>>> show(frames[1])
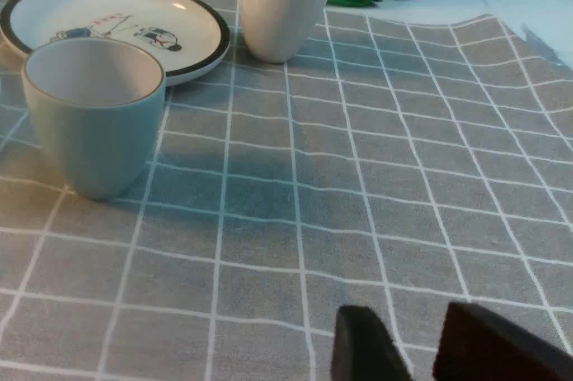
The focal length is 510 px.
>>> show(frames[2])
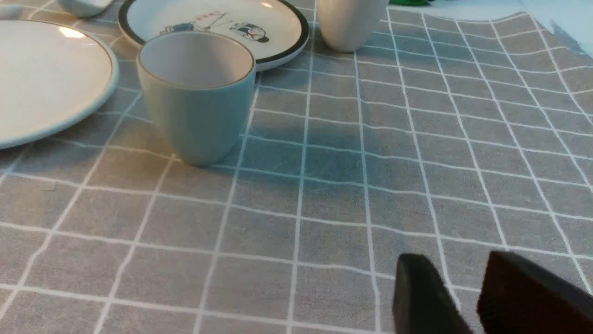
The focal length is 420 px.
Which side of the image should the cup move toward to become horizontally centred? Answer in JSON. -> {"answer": "right"}
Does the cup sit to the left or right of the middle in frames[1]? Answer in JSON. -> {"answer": "left"}
